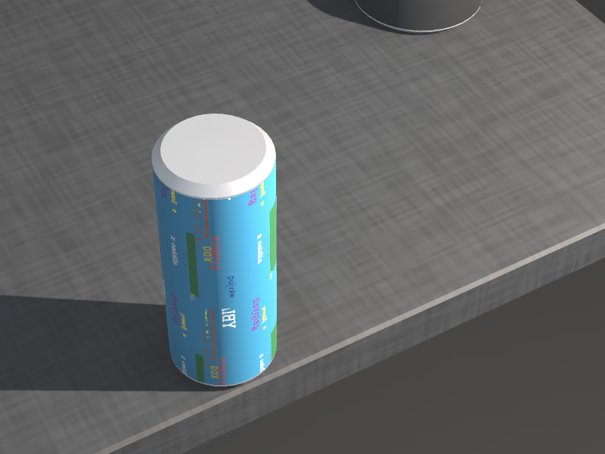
If you measured from the camera, would the spot at pixel column 546, row 212 or the spot at pixel column 267, row 296 be closer? -> spot at pixel column 267, row 296
Report the depth value at the can at column 218, row 246. Measure in centimeters. -> 56
The spot at pixel column 250, row 244 or the spot at pixel column 53, row 219: which one is farther away from the camera? -> spot at pixel column 53, row 219
Which one is less deep in the scene, the spot at pixel column 271, row 164 or the spot at pixel column 404, row 10? -> spot at pixel column 271, row 164
More than 50 centimeters between the camera and the spot at pixel column 277, row 142? Yes or no? -> yes
Could you tell me how far apart the spot at pixel column 53, row 219 and the can at column 218, row 246 really are? Measure in centimeters. -> 18
I want to know how far the spot at pixel column 267, row 296 is from the spot at pixel column 404, row 10. Measure in centimeters. -> 29
